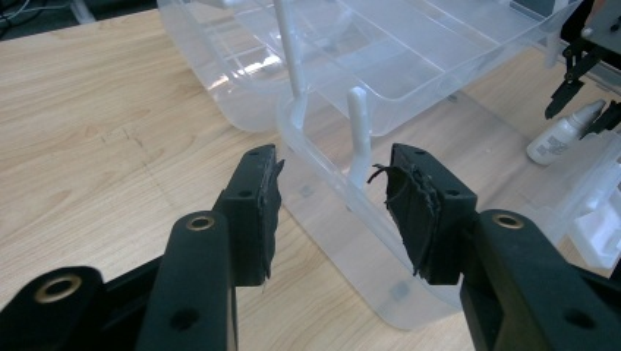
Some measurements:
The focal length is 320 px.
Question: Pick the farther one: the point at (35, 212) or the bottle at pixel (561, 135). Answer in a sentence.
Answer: Between the point at (35, 212) and the bottle at pixel (561, 135), the one lying at greater depth is the bottle at pixel (561, 135).

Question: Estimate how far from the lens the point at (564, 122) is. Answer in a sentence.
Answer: The point at (564, 122) appears at a camera distance of 328 millimeters.

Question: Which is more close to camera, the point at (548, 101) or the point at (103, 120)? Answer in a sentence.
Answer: Comparing how far the point at (548, 101) and the point at (103, 120) are from the camera, the nearer is the point at (103, 120).

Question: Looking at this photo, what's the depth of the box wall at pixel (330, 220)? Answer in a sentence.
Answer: The camera's distance to the box wall at pixel (330, 220) comes out to 287 millimeters.

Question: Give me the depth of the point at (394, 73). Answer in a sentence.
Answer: The distance from the camera to the point at (394, 73) is 244 millimeters.

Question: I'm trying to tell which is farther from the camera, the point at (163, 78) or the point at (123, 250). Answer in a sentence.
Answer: Out of the point at (163, 78) and the point at (123, 250), the one further from the camera is the point at (163, 78).

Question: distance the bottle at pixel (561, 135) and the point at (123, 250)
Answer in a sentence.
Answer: The estimated distance from the point at (123, 250) to the bottle at pixel (561, 135) is 430 millimeters.

